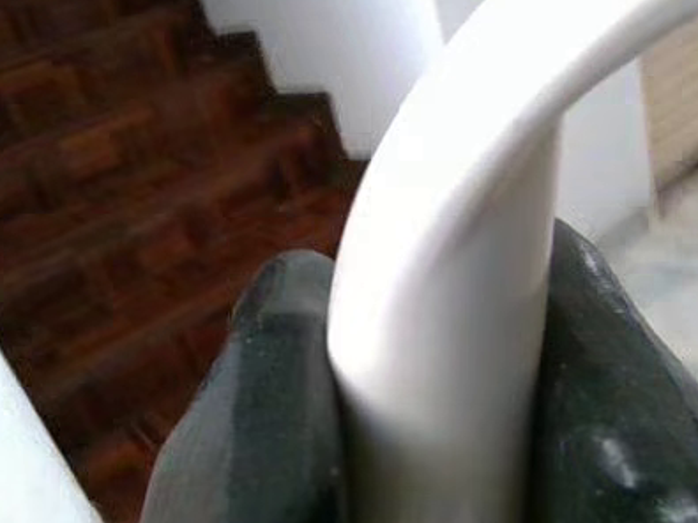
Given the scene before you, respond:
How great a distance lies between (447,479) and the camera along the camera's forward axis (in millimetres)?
68

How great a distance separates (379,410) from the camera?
65 millimetres

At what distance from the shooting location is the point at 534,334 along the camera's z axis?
0.065m

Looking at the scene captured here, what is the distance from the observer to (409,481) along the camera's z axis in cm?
6.9

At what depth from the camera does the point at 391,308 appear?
6.0 cm

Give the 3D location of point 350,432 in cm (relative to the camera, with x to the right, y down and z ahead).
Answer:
(0.0, 1.6, 6.8)

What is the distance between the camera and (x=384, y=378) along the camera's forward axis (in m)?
0.064

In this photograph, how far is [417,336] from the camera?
6.1 cm

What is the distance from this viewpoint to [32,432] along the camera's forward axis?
91.9 cm

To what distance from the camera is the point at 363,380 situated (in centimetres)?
6.5

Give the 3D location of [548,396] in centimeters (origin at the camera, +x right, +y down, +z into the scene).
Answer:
(1.8, 1.2, 6.5)

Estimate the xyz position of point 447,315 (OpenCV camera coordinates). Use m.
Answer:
(0.008, 0.004, 0.060)
